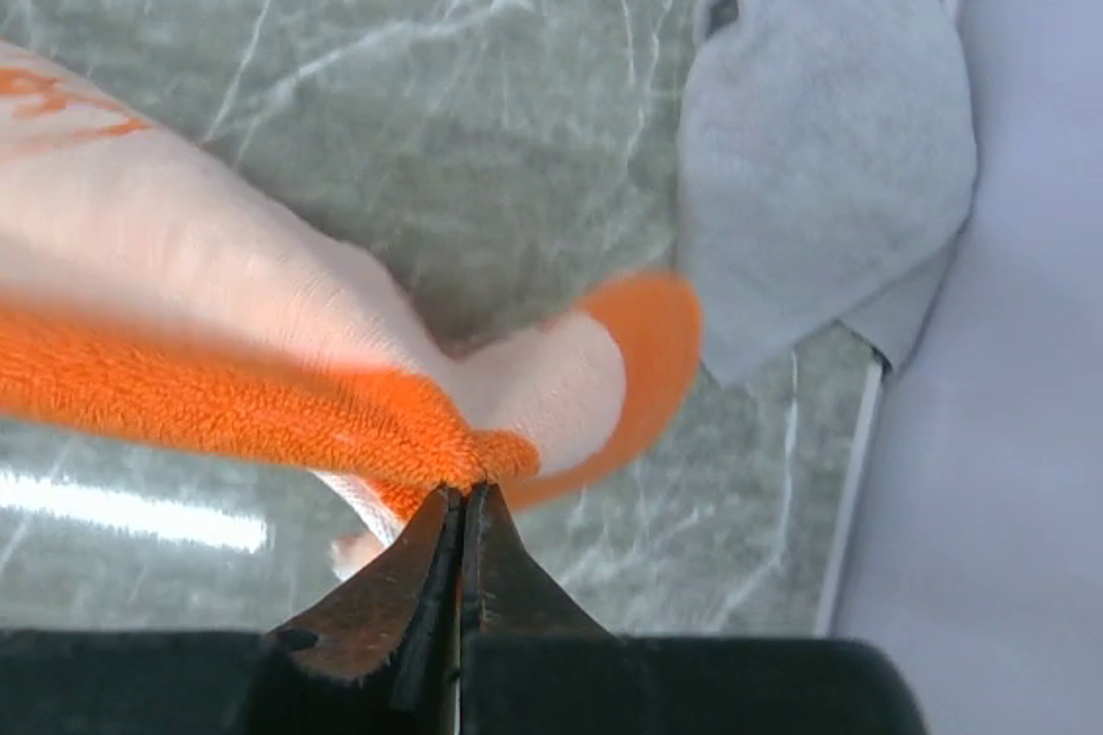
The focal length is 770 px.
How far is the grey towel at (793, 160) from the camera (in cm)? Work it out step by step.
Actual size ≈ 15.5 cm
Edges: (680, 171), (974, 145)
Size in the image = √((974 - 680)² + (171 - 145)²) = 295 px
Distance from the camera = focal length · actual size / size in the image = 770 · 15.5 / 295 = 40.5 cm
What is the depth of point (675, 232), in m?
0.447
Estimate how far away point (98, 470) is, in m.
0.449
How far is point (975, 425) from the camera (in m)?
0.387
